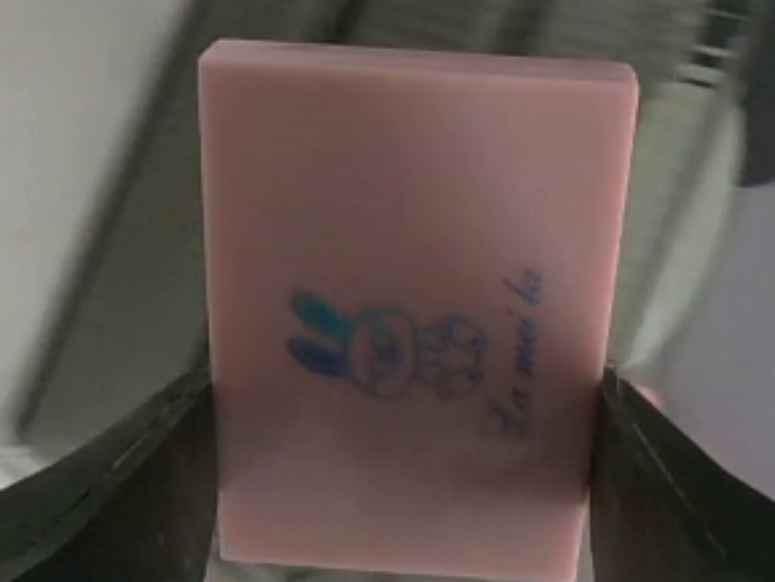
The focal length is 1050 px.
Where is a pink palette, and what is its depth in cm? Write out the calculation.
Location: (414, 207)
Edge pixels: (210, 300), (606, 323)
Apparent size = sqrt((606 - 210)^2 + (323 - 300)^2) = 397 px
True size: about 5.1 cm
Depth = focal length * true size / apparent size = 1050 * 5.1 / 397 = 13.5 cm
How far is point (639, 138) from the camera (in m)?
0.216
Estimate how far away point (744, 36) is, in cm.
21.0
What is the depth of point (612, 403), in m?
0.129
